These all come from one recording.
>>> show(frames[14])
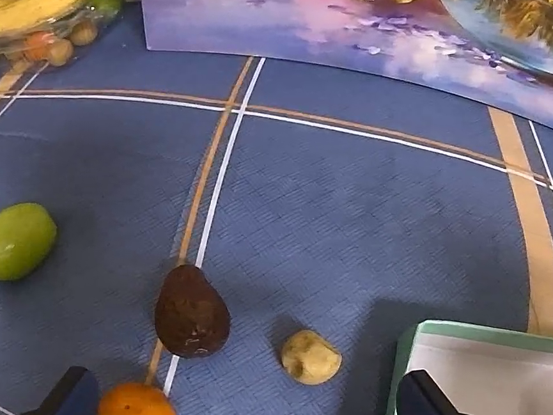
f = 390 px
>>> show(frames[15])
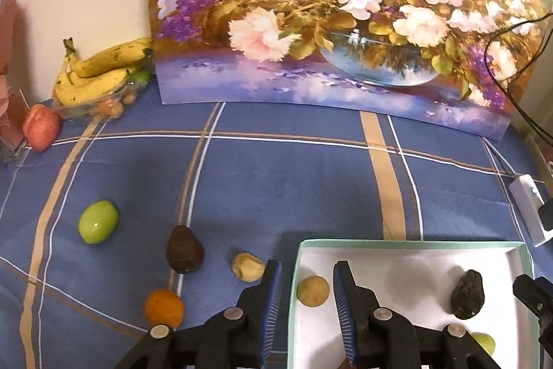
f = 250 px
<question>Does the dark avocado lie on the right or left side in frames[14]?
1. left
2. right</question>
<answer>1</answer>
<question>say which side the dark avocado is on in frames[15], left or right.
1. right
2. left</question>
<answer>2</answer>
